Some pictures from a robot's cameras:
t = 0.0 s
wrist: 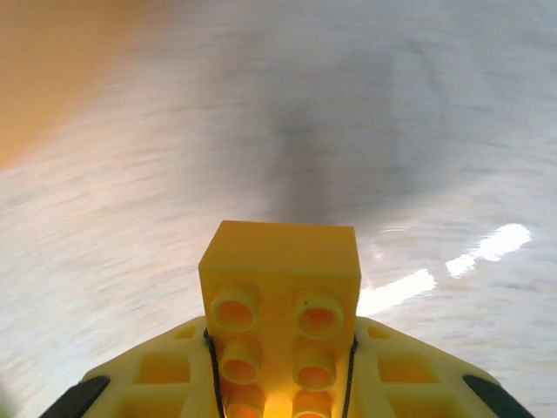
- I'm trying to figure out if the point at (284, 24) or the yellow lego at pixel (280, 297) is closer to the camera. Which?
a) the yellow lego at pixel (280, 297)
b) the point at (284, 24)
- a
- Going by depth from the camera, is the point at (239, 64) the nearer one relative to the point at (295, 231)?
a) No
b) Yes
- a
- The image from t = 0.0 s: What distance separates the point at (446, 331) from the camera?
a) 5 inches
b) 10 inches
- a
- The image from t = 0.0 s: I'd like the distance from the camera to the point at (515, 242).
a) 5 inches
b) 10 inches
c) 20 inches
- a
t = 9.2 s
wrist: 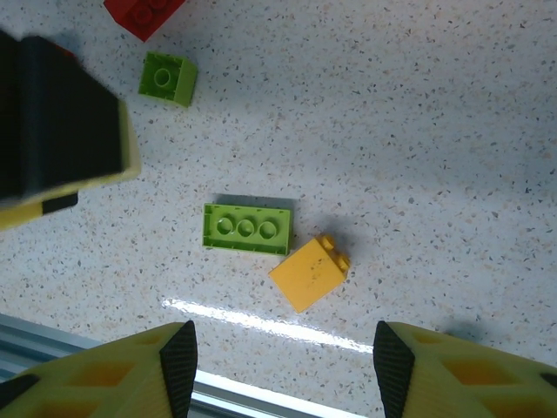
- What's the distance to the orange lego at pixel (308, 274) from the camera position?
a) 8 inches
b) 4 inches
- a
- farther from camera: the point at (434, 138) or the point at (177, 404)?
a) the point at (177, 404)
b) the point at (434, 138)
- b
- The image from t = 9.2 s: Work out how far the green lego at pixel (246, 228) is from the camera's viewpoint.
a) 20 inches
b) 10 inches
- b
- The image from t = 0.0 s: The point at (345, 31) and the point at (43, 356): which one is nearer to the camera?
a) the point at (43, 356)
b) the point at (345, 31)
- b
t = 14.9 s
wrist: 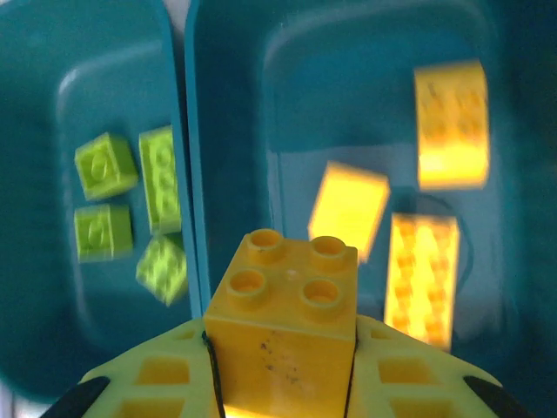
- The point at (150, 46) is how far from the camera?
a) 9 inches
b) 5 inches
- a
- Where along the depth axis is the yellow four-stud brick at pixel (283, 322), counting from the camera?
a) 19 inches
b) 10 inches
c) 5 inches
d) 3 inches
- d
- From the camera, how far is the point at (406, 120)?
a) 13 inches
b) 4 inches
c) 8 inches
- c
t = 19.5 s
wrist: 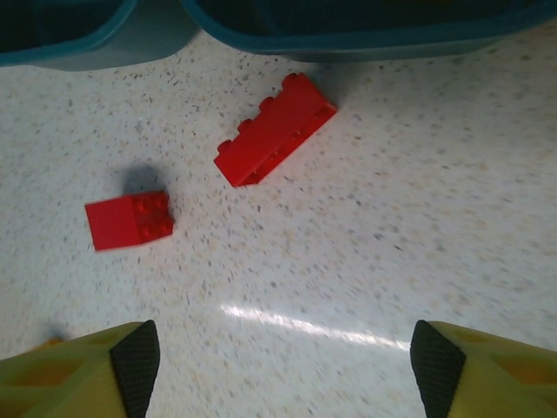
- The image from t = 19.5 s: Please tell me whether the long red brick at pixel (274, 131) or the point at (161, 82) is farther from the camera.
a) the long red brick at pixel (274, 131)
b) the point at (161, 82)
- b
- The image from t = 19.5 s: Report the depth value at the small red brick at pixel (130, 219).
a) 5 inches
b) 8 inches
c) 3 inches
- b
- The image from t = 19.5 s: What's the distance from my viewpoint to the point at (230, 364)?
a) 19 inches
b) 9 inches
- b
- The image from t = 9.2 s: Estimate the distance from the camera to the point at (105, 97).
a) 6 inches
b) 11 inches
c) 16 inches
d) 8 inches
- a
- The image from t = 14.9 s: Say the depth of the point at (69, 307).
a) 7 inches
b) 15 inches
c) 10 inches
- c
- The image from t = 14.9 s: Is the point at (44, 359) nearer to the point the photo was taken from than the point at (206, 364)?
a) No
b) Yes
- a
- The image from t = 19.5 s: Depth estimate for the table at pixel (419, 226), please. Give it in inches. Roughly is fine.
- 7 inches
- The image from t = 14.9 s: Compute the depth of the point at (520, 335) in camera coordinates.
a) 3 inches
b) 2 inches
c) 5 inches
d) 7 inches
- d
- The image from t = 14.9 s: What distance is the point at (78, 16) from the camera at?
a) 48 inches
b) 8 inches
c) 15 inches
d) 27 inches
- b
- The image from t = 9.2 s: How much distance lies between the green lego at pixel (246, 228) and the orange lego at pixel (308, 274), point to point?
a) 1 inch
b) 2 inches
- b
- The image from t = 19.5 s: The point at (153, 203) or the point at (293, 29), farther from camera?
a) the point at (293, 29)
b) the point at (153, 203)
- b
